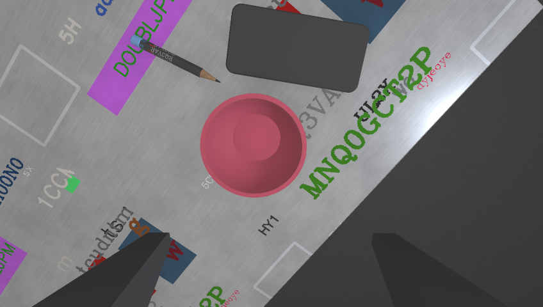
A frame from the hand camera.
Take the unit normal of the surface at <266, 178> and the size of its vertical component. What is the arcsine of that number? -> approx. 21°
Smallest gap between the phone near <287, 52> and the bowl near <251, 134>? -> approx. 2.6 cm
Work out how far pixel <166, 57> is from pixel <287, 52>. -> approx. 12.7 cm
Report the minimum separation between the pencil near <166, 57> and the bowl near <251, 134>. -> approx. 3.2 cm
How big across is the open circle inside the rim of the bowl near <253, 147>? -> approx. 9.5 cm
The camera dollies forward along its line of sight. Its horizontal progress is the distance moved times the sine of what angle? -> approx. 14°
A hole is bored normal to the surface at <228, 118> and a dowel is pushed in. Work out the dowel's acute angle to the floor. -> approx. 30°
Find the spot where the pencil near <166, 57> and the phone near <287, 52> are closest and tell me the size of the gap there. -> approx. 1.5 cm
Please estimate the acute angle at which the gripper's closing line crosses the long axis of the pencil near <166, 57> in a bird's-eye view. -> approx. 26°
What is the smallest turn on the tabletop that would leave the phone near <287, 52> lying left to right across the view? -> approx. 9°
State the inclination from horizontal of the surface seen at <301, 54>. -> approx. 0°
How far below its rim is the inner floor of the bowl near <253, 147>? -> approx. 5.2 cm
